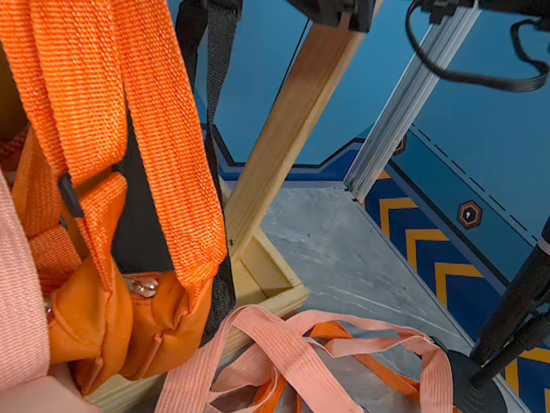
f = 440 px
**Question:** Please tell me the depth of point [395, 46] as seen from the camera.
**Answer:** 0.741 meters

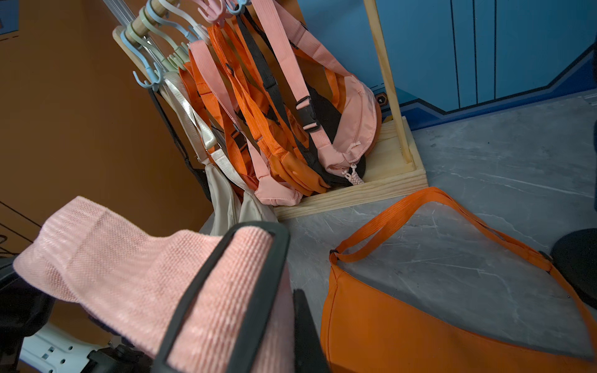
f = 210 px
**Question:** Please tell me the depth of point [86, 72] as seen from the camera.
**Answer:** 0.684 meters

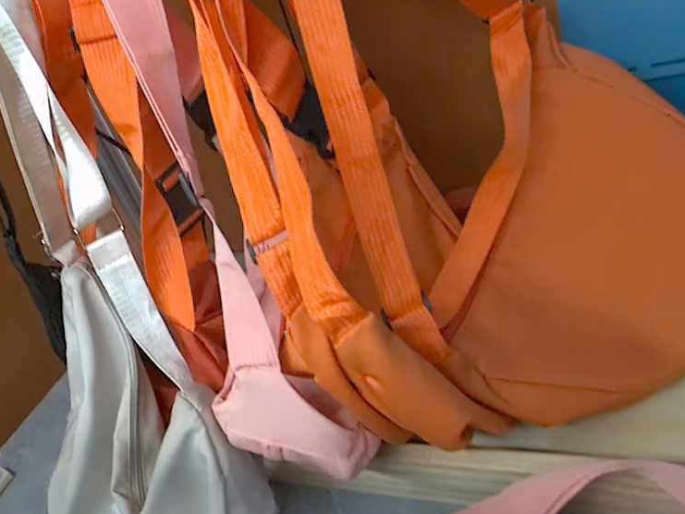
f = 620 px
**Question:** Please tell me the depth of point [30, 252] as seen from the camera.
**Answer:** 0.752 meters

